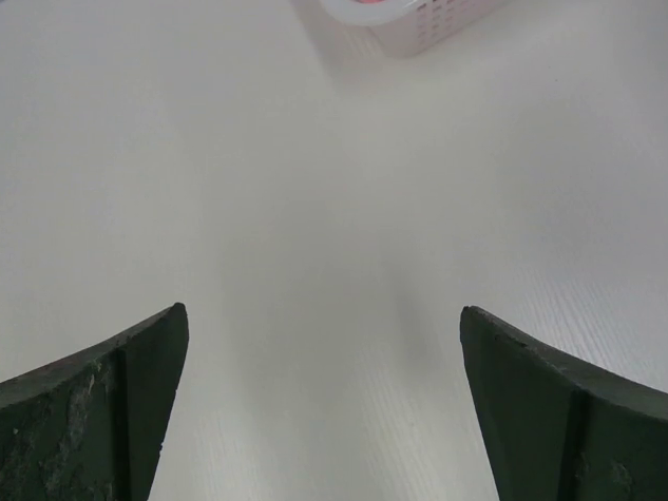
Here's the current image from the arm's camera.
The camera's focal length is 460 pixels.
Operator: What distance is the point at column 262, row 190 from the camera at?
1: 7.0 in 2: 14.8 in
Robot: 2
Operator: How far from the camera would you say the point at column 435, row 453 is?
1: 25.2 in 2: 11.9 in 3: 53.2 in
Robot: 2
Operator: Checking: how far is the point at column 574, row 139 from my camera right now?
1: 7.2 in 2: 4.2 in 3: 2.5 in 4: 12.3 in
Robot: 4
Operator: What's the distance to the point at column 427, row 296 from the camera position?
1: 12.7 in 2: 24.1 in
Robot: 1
